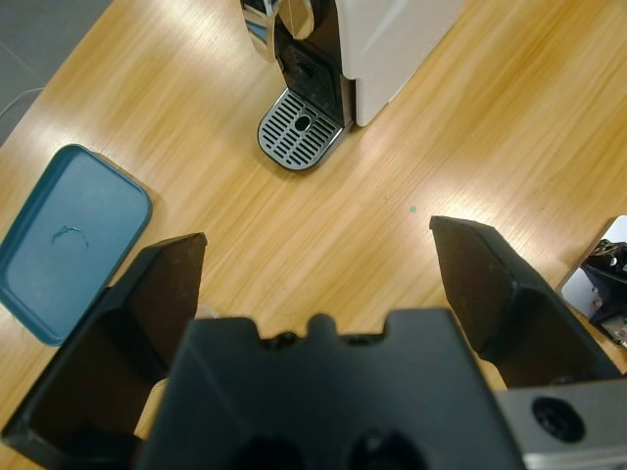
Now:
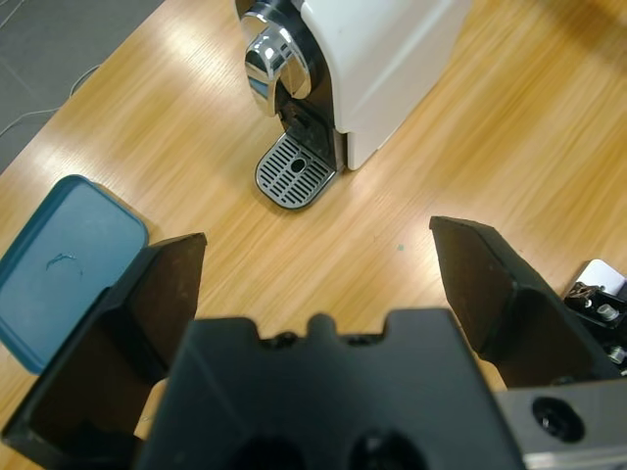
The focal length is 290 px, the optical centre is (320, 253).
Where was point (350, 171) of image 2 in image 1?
[359, 128]
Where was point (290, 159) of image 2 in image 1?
[294, 116]
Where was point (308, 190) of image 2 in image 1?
[314, 150]
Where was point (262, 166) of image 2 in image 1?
[264, 126]
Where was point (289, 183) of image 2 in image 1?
[294, 143]
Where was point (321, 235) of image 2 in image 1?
[329, 198]
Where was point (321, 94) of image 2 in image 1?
[326, 34]
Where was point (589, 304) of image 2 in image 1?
[614, 262]
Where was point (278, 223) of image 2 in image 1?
[284, 187]
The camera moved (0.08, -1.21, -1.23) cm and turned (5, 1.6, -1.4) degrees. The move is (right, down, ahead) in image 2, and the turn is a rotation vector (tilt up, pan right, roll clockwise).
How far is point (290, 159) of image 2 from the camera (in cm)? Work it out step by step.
Match in image 1: (294, 116)
Lens distortion: small
Corrected for the turn = (294, 116) rotated by (-5, -1.6, 1.4) degrees = (290, 145)
Parallax in y = 145 - 159 = -14 px
Pixels from centre = 145 - 253 = -108 px
Depth = (focal length * move down - pixels from centre * move ahead) / parallax = (290 * (-1.21) - (-108) * (-1.23)) / (-14) = (-350.9 - 132.84) / (-14) = -483.74 / (-14) = 34.6 cm
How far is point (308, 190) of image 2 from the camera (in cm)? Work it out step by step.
Match in image 1: (314, 150)
Lens distortion: small
Corrected for the turn = (314, 150) rotated by (-5, -1.6, 1.4) degrees = (308, 177)
Parallax in y = 177 - 190 = -13 px
Pixels from centre = 177 - 253 = -76 px
Depth = (focal length * move down - pixels from centre * move ahead) / parallax = (290 * (-1.21) - (-76) * (-1.23)) / (-13) = (-350.9 - 93.48) / (-13) = -444.38 / (-13) = 34.2 cm
